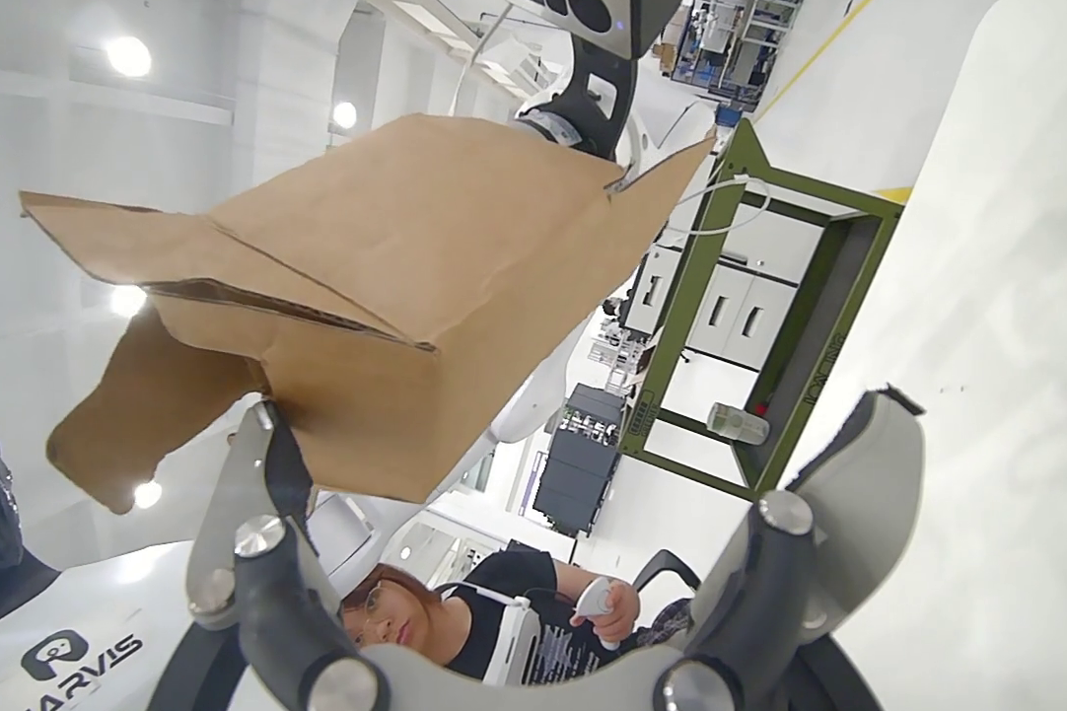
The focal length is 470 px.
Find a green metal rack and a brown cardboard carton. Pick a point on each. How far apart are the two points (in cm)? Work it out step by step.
Green metal rack: pixel (854, 241), depth ≈ 97.1 cm
Brown cardboard carton: pixel (397, 281), depth ≈ 10.9 cm
Gap across the image ≈ 72.2 cm
Depth gap = 97.1 - 10.9 = 86.2 cm
Straight-line distance = √(gap across the image² + depth gap²) = √(72.2² + 86.2²) = 112.4 cm
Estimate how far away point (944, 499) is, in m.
0.324
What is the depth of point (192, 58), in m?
3.264
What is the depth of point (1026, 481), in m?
0.259
